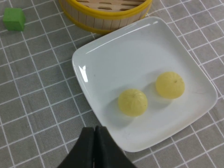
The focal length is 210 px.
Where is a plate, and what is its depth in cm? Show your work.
Position in the image: (122, 51)
Edges: (114, 31), (174, 134)
Apparent size = sqrt((174 - 114)**2 + (134 - 31)**2) = 119 px
True size ~ 24.5 cm
Distance = focal length * true size / apparent size = 210 * 24.5 / 119 = 43.2 cm
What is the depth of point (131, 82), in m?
0.440
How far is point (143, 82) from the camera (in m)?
0.442
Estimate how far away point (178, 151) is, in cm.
40.0
